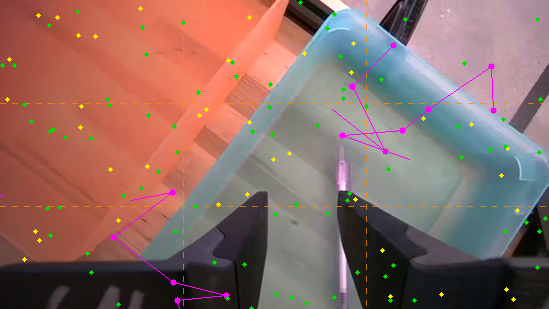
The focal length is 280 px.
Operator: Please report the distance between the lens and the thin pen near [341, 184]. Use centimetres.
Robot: 24.0 centimeters
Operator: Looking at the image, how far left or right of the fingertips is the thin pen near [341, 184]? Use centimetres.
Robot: 4.2 centimeters to the right
